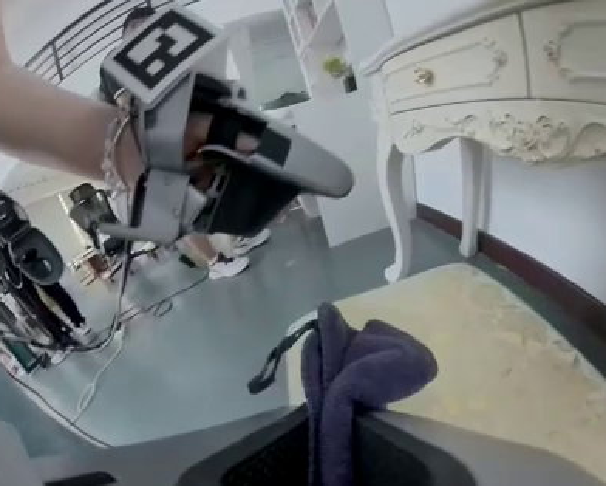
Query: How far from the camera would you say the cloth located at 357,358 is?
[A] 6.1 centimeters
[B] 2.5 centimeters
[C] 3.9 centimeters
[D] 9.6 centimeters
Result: D
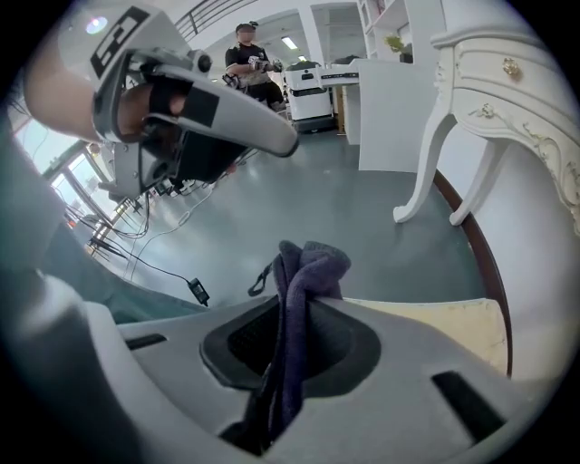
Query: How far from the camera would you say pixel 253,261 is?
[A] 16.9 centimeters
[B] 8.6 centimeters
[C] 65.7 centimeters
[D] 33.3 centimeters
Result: C
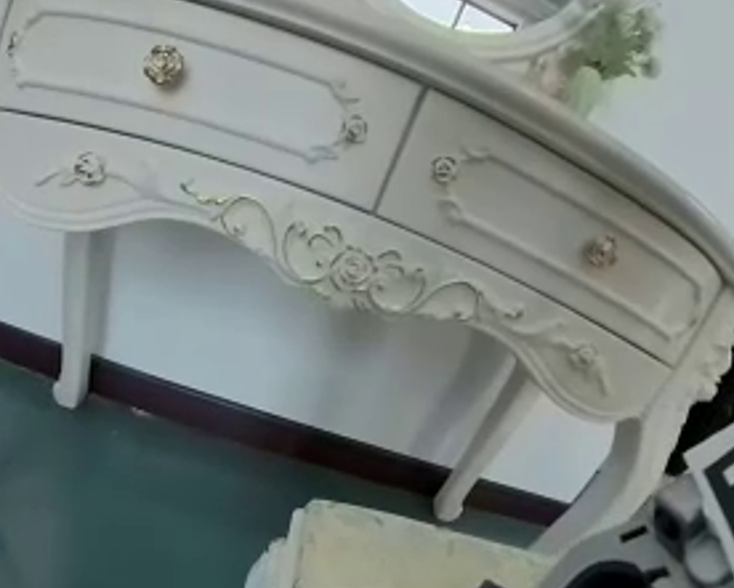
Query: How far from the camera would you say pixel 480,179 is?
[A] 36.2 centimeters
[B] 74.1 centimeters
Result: A
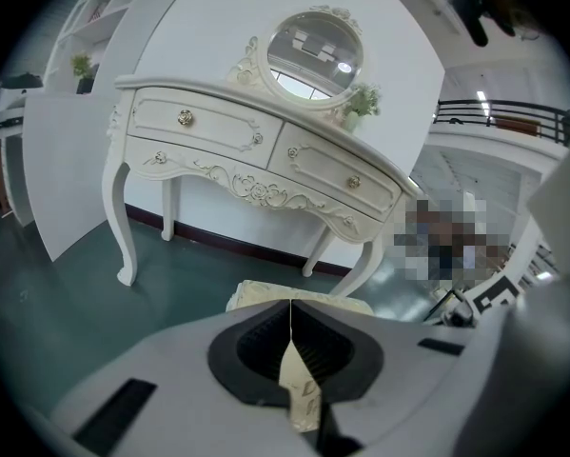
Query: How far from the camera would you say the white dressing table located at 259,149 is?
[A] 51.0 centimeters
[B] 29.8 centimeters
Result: B
